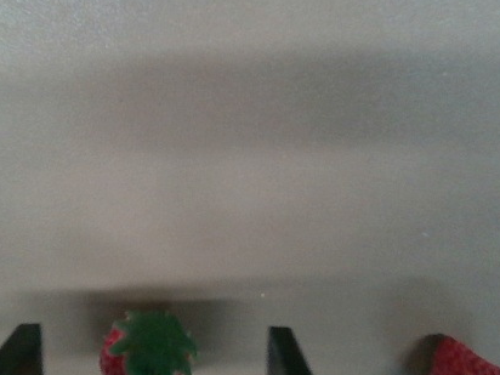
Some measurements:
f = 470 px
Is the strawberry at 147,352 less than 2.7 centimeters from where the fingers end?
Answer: yes
